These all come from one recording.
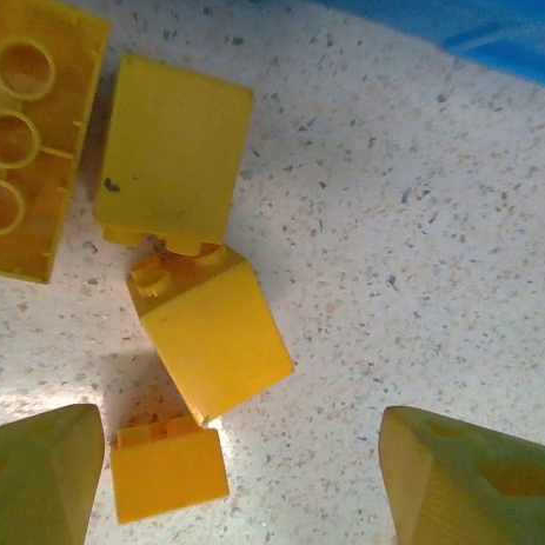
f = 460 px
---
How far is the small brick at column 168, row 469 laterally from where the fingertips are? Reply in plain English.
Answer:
2.0 centimeters to the left.
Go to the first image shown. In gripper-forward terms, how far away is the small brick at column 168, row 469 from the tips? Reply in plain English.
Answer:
2.2 centimeters forward.
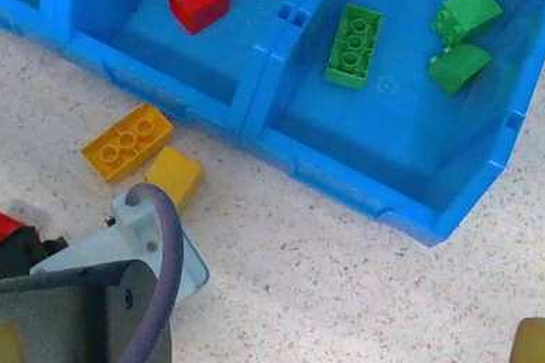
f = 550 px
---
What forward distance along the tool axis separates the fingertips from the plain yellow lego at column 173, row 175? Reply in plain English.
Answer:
That'd be 27.0 centimeters.
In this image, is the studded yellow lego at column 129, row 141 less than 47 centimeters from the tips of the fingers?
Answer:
yes
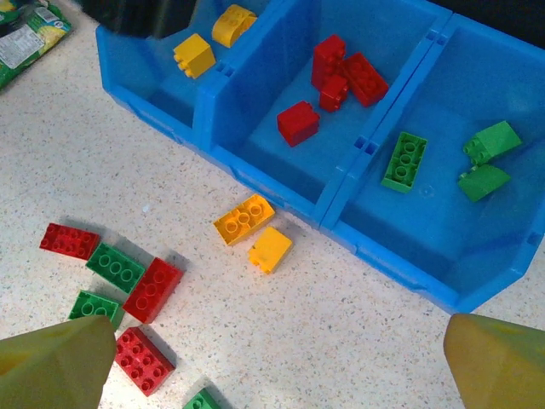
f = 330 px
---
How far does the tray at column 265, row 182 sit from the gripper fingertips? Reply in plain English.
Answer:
Estimated at 25.6 centimeters.
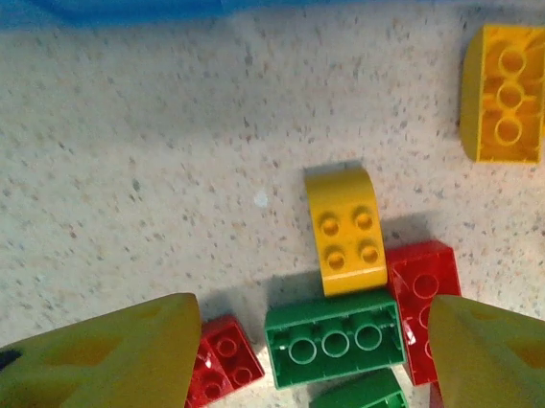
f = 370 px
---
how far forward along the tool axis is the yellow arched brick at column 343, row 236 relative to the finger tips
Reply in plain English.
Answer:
Roughly 7.8 centimeters ahead of the tips.
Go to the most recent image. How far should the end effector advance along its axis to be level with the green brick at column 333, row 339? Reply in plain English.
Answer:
I'd say 5.9 centimeters.
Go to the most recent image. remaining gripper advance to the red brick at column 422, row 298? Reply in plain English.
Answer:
Looks like 6.6 centimeters.
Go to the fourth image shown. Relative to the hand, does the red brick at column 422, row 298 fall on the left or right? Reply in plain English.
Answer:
right
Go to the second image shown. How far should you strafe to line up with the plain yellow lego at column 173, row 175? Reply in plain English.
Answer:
That's 6.2 centimeters to the left.
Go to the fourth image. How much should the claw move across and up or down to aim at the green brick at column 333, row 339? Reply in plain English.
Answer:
Correction is 1.1 centimeters to the right and 8.1 centimeters down.
